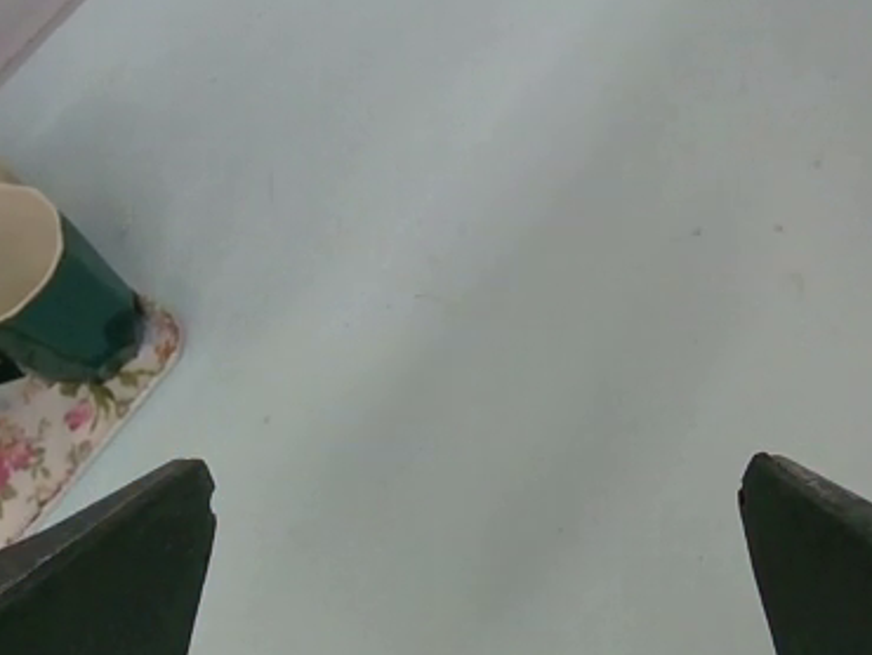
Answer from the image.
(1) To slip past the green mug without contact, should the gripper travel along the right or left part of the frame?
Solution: Right.
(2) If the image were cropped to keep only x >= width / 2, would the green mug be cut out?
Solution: Yes.
